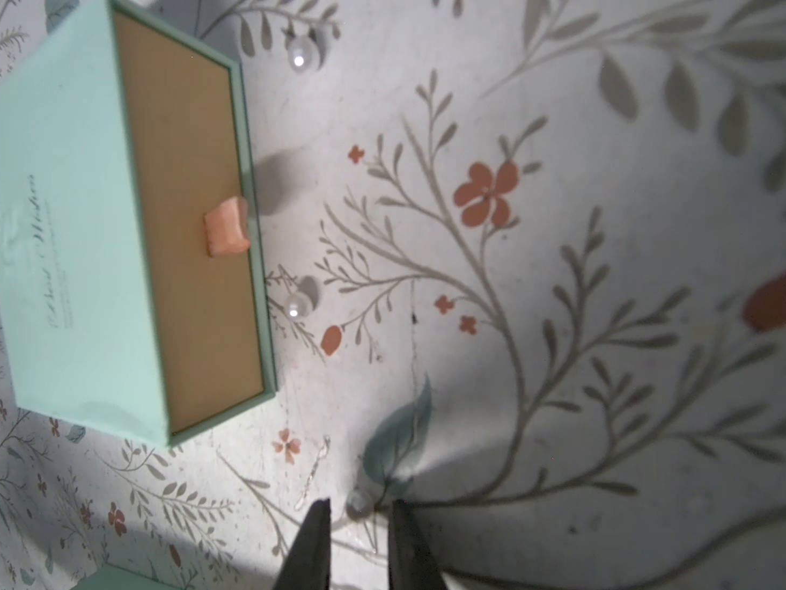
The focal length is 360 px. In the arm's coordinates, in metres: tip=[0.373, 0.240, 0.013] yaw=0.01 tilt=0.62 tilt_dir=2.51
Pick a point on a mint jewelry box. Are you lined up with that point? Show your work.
Mint jewelry box: pixel (108, 137)
Where the gripper would land if it went straight down: (374, 512)
Gap right in the image ≈ -0.044 m
Gap up in the image ≈ 0.087 m
Image right, in the arm's axes = (cos(yaw), sin(yaw)) = (cos(0.01), sin(0.01)) = (1.000, 0.010)
Image up, in the arm's axes = (-sin(yaw), cos(yaw)) = (-0.010, 1.000)
Move = gap right * image right + gap up * image up = -0.044 * (1.000, 0.010) + 0.087 * (-0.010, 1.000) = (-0.045, 0.087) m
New position = tip + move = (0.373, 0.240) + (-0.045, 0.087) = (0.328, 0.327) m
Distance to move = sqrt((-0.045)^2 + 0.087^2) = 0.098 m
Lined up (within 0.02 m)? 0.098 >= 0.02, so no
